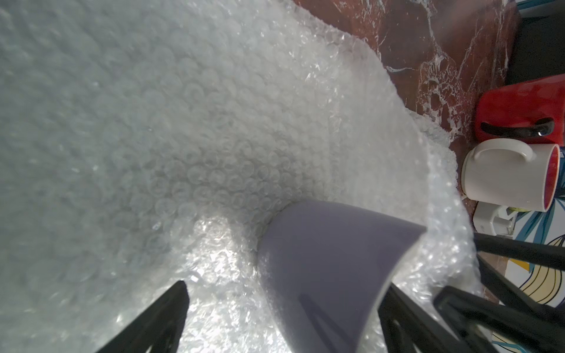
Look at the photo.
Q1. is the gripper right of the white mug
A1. no

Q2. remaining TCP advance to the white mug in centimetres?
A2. 17.4 centimeters

